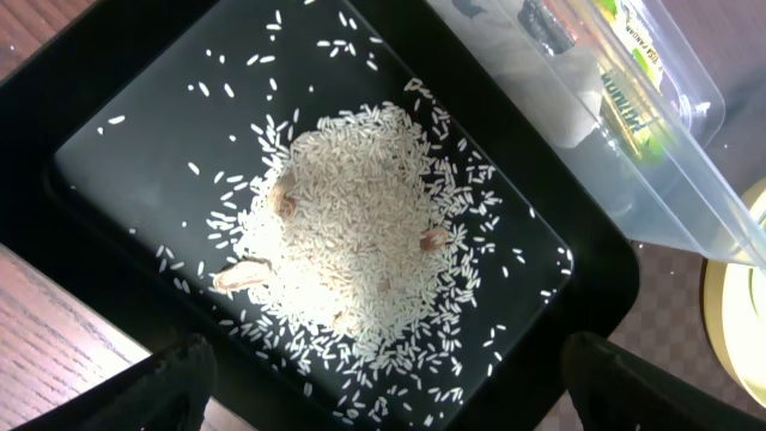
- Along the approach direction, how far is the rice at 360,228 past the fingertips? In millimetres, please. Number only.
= 114
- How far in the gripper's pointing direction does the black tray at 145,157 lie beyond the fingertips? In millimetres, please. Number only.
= 107
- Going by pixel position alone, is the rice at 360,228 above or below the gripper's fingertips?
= above
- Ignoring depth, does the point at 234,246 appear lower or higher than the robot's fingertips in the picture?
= higher
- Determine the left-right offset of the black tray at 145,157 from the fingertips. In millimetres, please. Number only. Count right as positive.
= -114
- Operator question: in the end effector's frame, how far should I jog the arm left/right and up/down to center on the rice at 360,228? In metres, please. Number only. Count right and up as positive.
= (-0.013, -0.026)
